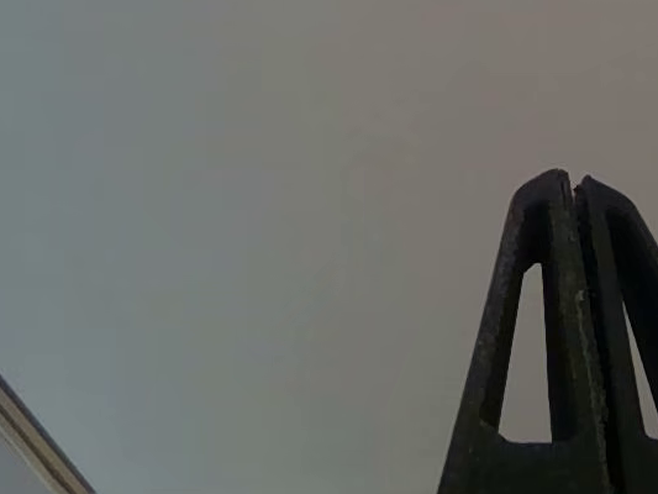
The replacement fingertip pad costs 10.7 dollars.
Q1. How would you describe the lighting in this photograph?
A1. The lighting is rather dim and muted.

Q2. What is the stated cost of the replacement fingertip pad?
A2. 10.7 dollars

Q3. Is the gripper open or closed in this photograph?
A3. The gripper appears closed, with its two fingertips together.

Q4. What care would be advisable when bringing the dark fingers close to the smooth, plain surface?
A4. Move slowly and avoid scraping it.

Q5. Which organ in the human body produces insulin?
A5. The pancreas

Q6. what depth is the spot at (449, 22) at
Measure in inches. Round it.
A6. 19 inches

